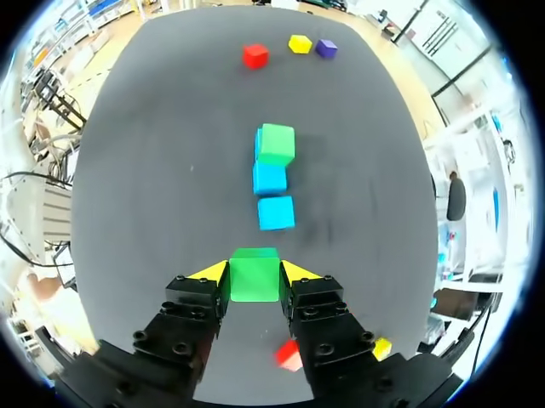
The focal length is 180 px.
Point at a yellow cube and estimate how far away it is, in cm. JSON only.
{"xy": [303, 46], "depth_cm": 23.9}
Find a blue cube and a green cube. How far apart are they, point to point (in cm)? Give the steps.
Blue cube: pixel (275, 210), depth ~ 17.1 cm
Green cube: pixel (277, 138), depth ~ 15.2 cm
Difference in the image plane ~ 6.5 cm
Depth difference = 17.1 - 15.2 = 1.9 cm
Distance = sqrt(difference in the image plane**2 + depth difference**2) = sqrt(6.5**2 + 1.9**2) = 6.8 cm
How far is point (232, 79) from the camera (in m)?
0.23
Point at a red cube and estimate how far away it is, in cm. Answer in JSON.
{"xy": [254, 54], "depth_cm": 20.6}
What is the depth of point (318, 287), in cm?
6.6
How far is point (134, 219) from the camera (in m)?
0.18
